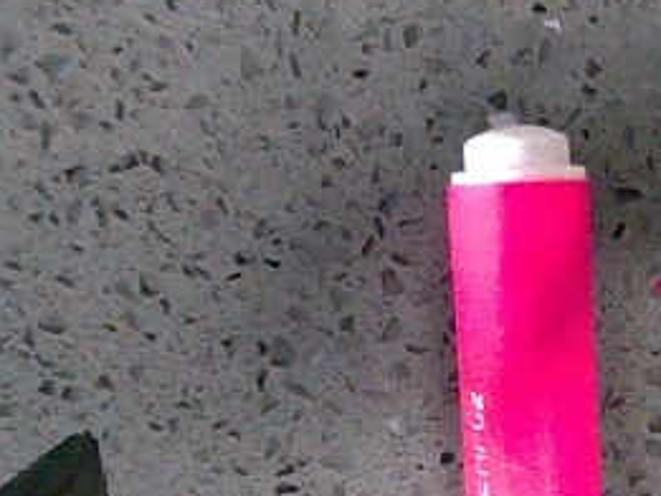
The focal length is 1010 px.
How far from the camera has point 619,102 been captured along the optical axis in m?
0.115

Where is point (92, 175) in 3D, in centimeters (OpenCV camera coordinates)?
(-2.9, -0.9, 12.5)

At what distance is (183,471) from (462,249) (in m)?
0.045

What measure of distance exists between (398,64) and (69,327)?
5.1 centimetres

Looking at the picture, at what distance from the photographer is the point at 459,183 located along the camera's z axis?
0.109m

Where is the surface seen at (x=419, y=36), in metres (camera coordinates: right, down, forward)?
(0.011, -0.025, 0.118)

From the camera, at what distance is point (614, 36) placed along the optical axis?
11.5cm

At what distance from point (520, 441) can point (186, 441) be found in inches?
1.64

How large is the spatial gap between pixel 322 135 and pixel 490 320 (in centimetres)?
3.0

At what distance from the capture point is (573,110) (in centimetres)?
11.6

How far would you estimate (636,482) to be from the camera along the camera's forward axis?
0.382 feet

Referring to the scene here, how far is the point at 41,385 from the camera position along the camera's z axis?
12.7 cm

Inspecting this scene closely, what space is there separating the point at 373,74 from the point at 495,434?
44 mm

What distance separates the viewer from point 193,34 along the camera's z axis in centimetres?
12.3

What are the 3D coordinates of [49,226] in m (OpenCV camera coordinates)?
(-0.034, -0.003, 0.126)

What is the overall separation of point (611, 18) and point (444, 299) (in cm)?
3.8

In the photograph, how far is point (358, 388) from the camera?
121mm

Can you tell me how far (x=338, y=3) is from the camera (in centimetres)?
12.0
